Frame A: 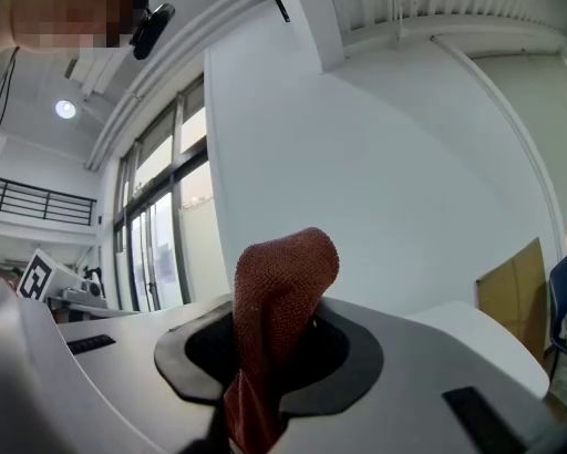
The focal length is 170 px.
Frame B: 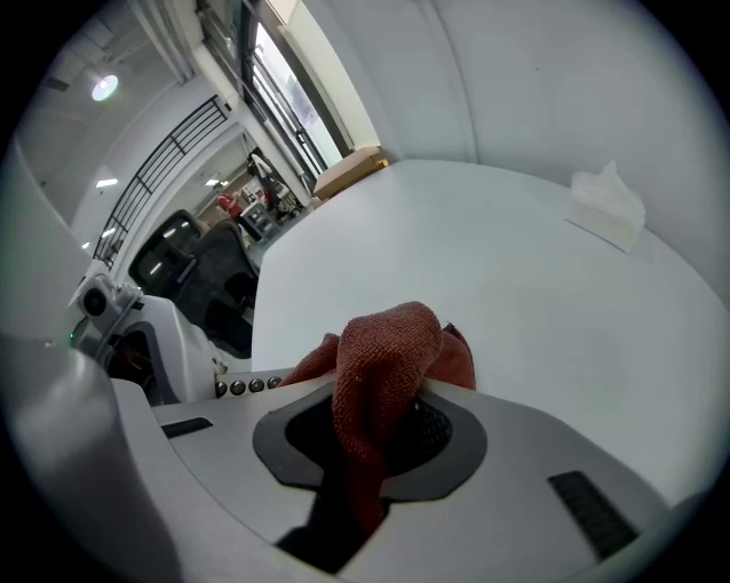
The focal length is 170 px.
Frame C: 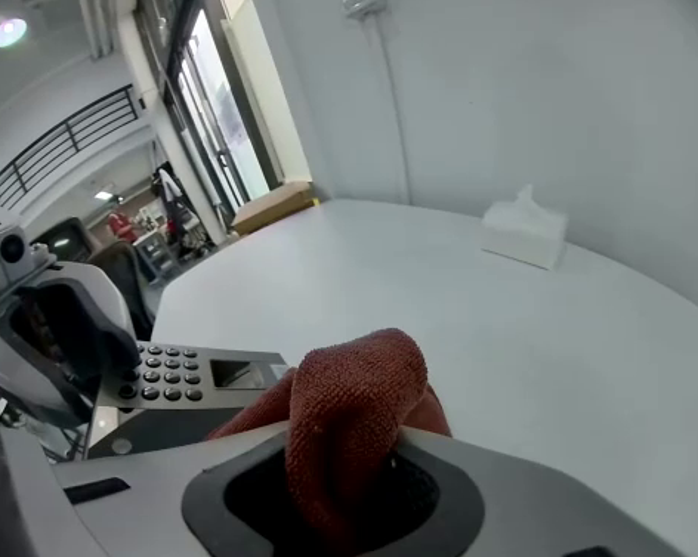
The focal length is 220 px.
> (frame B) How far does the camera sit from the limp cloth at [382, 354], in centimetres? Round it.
Maybe 7 cm.
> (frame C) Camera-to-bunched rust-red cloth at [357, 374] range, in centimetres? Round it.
7 cm, roughly.
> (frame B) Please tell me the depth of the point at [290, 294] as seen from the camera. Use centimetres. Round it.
Depth: 30 cm.
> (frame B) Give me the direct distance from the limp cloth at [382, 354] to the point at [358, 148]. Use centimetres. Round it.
Estimated: 170 cm.
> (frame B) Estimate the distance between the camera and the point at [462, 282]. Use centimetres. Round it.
Roughly 17 cm from the viewpoint.
